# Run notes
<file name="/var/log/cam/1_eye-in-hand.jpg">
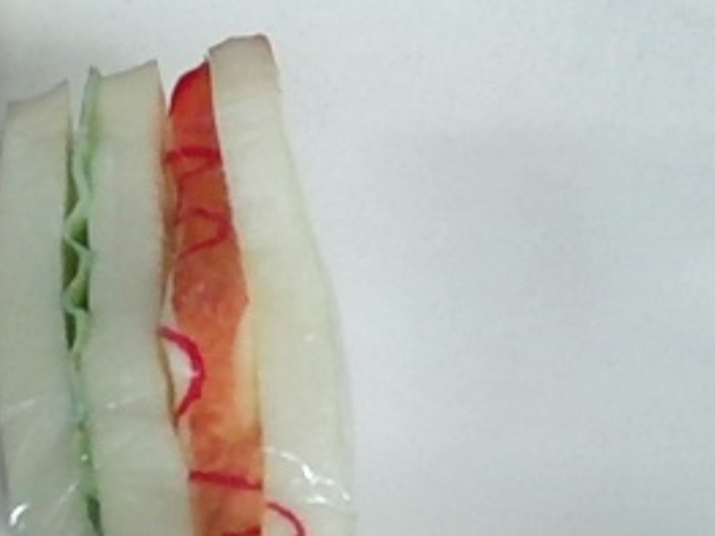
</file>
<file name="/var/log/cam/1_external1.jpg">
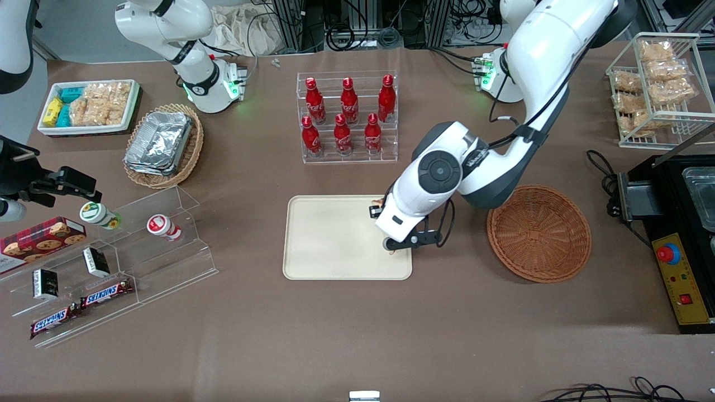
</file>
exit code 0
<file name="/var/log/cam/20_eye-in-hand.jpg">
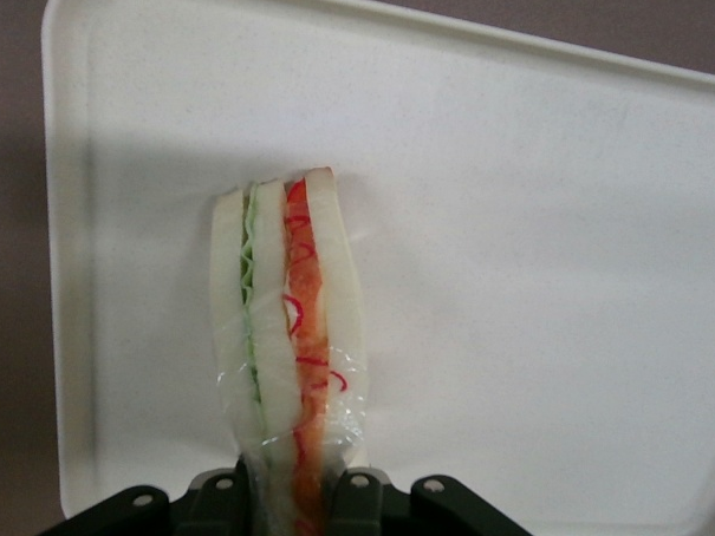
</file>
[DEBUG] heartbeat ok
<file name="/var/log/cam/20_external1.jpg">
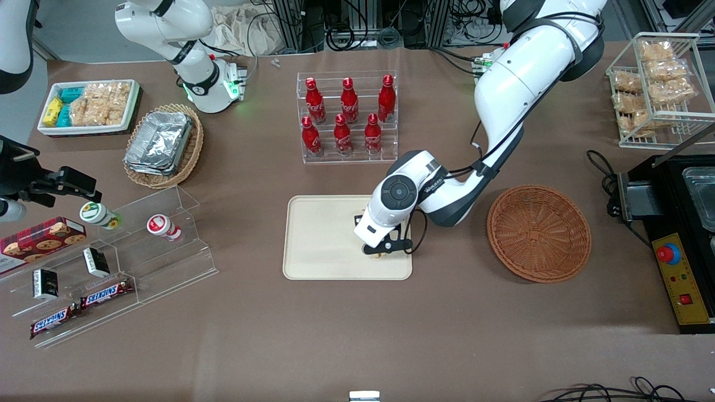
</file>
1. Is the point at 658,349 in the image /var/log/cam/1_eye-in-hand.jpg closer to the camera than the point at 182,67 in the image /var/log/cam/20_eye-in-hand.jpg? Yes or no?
No.
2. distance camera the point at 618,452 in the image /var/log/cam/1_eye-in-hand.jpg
38.3 centimeters.
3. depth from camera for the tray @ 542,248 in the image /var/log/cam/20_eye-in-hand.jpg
22.0 centimeters.
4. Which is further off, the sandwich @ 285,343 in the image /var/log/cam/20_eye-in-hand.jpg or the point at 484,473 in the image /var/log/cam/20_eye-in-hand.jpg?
The point at 484,473 in the image /var/log/cam/20_eye-in-hand.jpg.
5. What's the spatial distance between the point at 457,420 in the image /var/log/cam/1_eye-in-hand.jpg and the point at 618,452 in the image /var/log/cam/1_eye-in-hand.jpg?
6.3 centimeters.
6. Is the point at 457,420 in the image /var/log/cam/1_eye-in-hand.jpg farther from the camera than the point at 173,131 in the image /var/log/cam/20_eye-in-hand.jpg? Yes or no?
Yes.
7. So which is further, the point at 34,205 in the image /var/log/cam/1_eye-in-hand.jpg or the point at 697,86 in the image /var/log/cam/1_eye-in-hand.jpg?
The point at 697,86 in the image /var/log/cam/1_eye-in-hand.jpg.
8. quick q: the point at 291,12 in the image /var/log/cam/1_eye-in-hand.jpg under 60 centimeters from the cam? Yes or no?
Yes.
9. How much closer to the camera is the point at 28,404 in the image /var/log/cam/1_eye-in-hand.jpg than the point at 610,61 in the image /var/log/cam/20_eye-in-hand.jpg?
5.4 centimeters.
